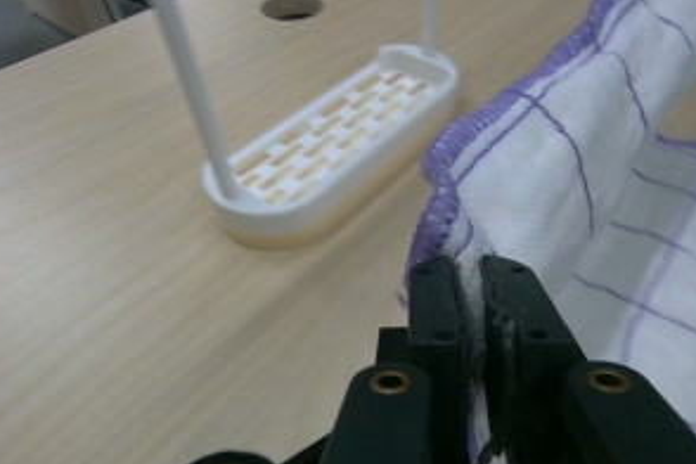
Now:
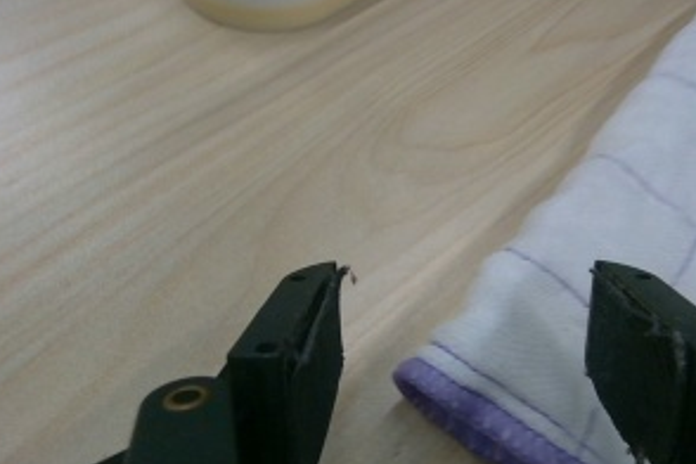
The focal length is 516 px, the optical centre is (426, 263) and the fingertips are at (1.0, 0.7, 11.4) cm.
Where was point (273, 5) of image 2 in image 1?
[290, 232]
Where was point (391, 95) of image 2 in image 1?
[380, 290]
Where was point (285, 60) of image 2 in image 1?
[299, 270]
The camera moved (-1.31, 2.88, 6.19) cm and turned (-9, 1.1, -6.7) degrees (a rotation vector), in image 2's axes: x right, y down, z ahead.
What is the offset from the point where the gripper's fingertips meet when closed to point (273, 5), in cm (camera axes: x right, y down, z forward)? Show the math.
Match in image 1: (290, 232)
Lens distortion: small
Corrected for the turn = (290, 232) rotated by (9, -1.1, 6.7) degrees = (285, 132)
Shift in y = 132 − 5 = 127 px
Pixels from centre = 132 − 263 = -131 px
Depth = (focal length × move down − pixels from centre × move ahead) / shift = (516 × 2.88 − (-131) × 6.19) / 127 = (1486.08 − (-810.89)) / 127 = 2296.97 / 127 = 18.1 cm
Right of the camera = (x − centre x) × depth / focal length = (273 − 426) × 18.1 / 516 = -5.4 cm
Down from the camera = (y − centre y) × depth / focal length = (5 − 263) × 18.1 / 516 = -9.1 cm
From the fingertips = (right, down, depth) − fingertips = (-5.4, -9.1, 18.1) − (1.0, 0.7, 11.4) = (-6.4, -9.8, 6.7) cm
Is that point where the fingertips would close? no
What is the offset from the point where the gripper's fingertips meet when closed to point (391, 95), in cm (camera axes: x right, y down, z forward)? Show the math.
Match in image 1: (380, 290)
Lens distortion: small
Corrected for the turn = (380, 290) rotated by (9, -1.1, 6.7) degrees = (372, 203)
Shift in y = 203 − 95 = 108 px
Pixels from centre = 203 − 263 = -60 px
Depth = (focal length × move down − pixels from centre × move ahead) / shift = (516 × 2.88 − (-60) × 6.19) / 108 = (1486.08 − (-371.4)) / 108 = 1857.48 / 108 = 17.2 cm
Right of the camera = (x − centre x) × depth / focal length = (391 − 426) × 17.2 / 516 = -1.2 cm
Down from the camera = (y − centre y) × depth / focal length = (95 − 263) × 17.2 / 516 = -5.6 cm
From the fingertips = (right, down, depth) − fingertips = (-1.2, -5.6, 17.2) − (1.0, 0.7, 11.4) = (-2.2, -6.3, 5.8) cm
Is that point where the fingertips would close? no
